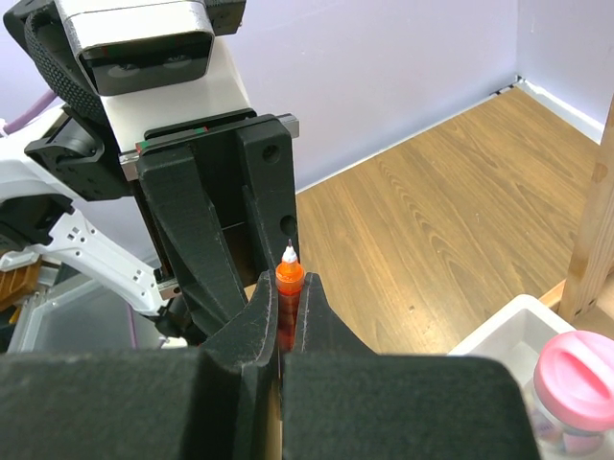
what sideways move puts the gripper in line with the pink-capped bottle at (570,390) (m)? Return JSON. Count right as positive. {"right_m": 0.130}
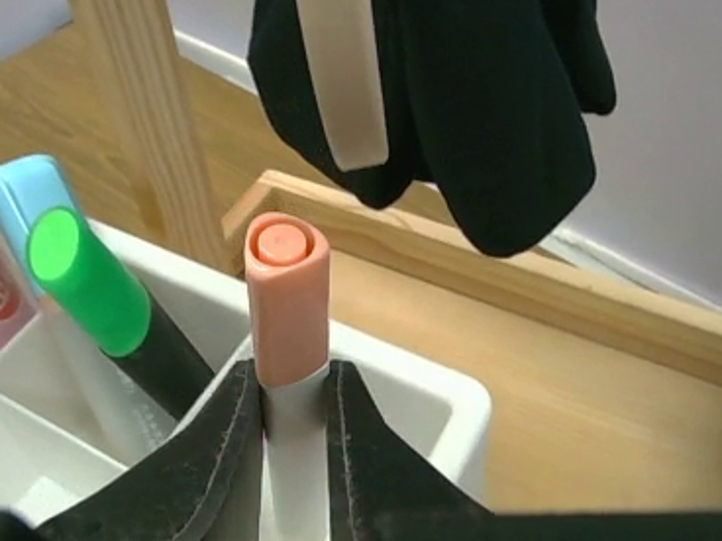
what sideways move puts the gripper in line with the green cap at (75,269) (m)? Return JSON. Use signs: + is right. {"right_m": -0.052}
